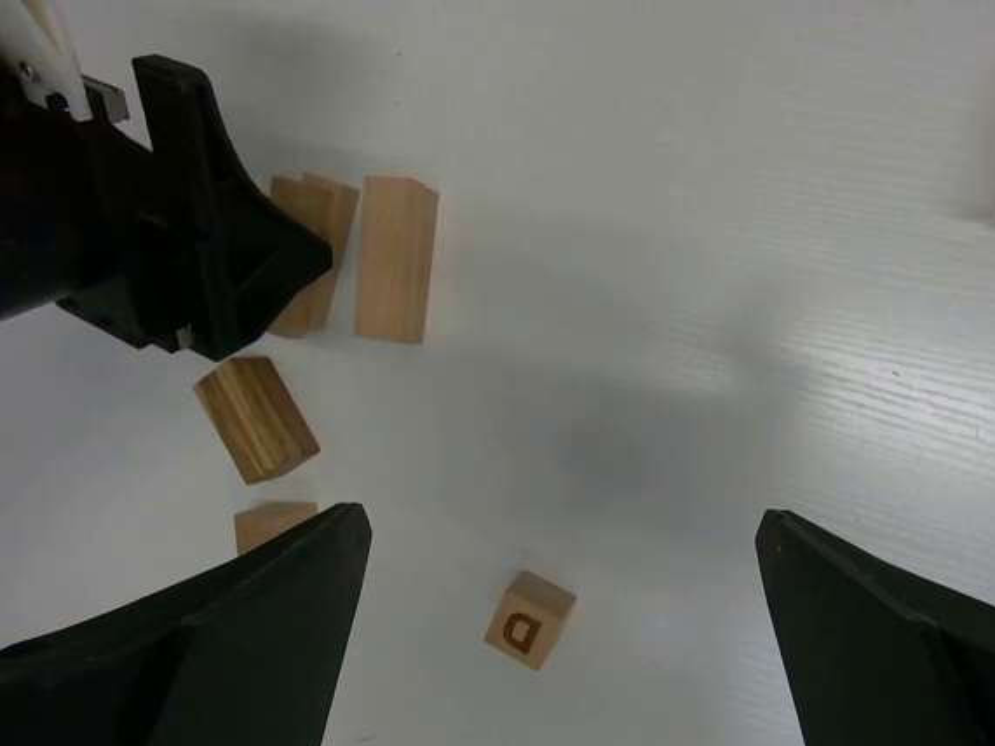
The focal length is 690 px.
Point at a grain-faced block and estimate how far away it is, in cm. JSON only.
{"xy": [528, 623], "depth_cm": 31.7}
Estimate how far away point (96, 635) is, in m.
0.079
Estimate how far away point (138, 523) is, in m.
0.402
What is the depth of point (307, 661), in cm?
11.4
